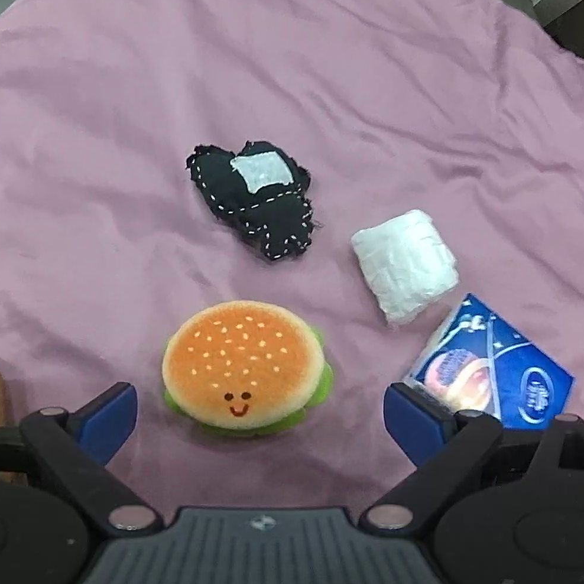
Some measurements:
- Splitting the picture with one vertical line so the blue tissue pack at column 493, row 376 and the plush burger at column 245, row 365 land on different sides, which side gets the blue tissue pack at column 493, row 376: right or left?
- right
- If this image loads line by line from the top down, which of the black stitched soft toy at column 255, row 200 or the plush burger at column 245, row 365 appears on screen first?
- the black stitched soft toy
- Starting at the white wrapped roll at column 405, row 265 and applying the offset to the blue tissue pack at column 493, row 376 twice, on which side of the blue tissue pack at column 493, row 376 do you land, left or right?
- right
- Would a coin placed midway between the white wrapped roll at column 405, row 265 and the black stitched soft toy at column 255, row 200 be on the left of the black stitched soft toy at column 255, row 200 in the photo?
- no
